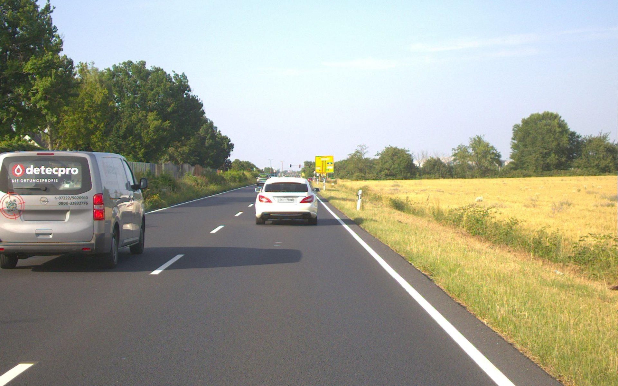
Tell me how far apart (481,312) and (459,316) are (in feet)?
0.87

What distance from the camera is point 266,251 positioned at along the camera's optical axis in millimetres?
21706

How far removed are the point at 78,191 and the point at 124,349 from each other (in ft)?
20.5

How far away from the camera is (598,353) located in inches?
356

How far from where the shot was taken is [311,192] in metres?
31.7

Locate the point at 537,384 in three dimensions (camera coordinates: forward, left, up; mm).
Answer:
(8178, -1709, -1437)

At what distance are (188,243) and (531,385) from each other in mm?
16763

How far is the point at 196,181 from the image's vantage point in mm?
70597

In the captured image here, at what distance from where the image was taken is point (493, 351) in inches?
381

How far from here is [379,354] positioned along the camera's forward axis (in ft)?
31.4

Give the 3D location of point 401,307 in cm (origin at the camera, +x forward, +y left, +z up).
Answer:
(1289, -111, -138)

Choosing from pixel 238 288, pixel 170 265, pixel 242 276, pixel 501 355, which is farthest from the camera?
pixel 170 265

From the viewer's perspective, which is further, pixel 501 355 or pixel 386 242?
pixel 386 242

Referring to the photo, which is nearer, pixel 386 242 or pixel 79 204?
pixel 79 204

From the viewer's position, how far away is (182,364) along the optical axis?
8.91 m

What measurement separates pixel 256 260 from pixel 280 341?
930cm

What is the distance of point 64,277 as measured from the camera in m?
16.4

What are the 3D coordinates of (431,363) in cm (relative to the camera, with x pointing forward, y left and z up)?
(901, -102, -142)

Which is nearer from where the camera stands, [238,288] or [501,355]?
[501,355]

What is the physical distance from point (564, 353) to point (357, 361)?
1.70 meters

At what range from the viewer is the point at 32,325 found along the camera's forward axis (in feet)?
36.8

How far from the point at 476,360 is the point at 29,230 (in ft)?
27.3

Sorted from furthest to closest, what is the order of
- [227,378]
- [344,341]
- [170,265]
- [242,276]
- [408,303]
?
[170,265] > [242,276] > [408,303] > [344,341] > [227,378]
